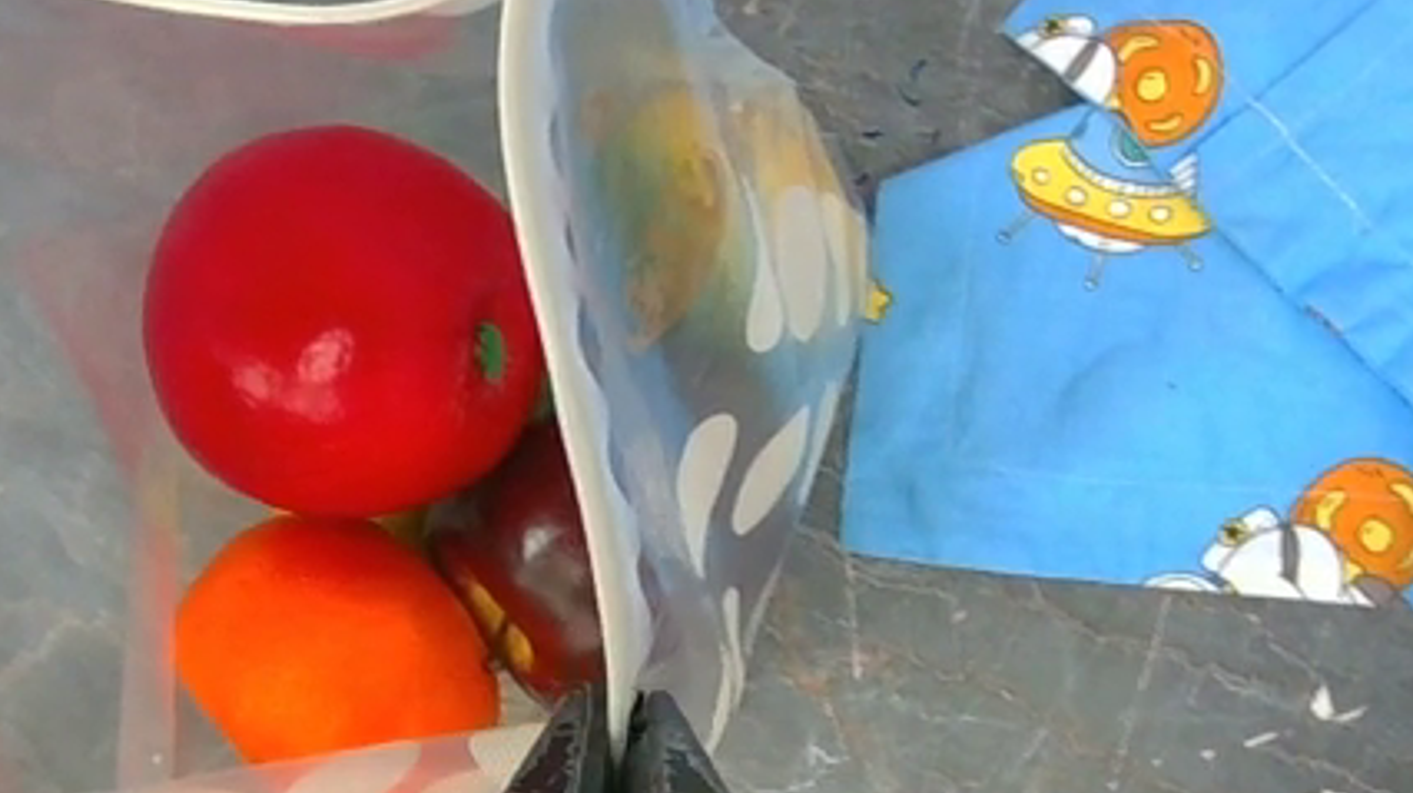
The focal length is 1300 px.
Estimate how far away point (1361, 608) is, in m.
0.32
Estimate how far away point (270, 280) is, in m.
0.23
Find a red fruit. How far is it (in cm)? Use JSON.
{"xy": [343, 333], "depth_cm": 23.5}
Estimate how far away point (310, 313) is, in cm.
23.4
